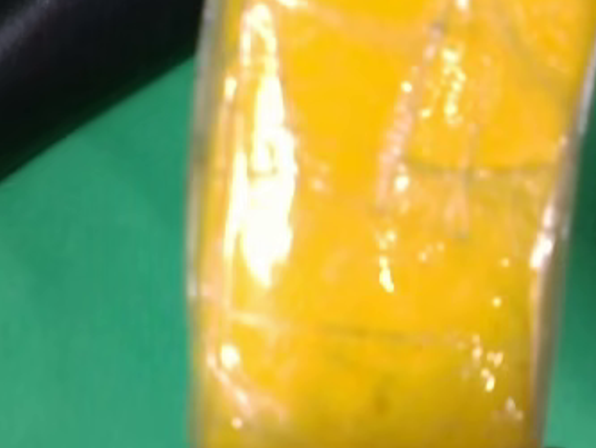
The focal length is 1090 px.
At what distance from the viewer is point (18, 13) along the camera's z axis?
0.227 m

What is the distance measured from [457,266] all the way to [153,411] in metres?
0.166

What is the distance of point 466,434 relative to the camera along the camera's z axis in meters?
0.093

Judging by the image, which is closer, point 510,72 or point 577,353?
point 510,72

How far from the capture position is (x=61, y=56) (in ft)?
0.761

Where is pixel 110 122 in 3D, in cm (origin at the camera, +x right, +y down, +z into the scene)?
(-4.5, -2.4, 25.9)

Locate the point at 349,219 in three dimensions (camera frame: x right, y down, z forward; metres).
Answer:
(0.004, 0.000, 0.092)

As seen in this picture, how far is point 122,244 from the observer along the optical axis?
25.4cm

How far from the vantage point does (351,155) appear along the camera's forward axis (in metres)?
0.092

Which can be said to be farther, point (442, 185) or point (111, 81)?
point (111, 81)

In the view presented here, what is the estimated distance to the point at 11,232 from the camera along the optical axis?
263 millimetres

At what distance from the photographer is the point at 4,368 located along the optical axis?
0.258 meters

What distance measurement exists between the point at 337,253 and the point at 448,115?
15 mm

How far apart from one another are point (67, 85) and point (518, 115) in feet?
0.528

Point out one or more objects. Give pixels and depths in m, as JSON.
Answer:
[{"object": "banana", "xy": [380, 249], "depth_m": 0.092}]

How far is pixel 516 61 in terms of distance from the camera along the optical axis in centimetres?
9.3
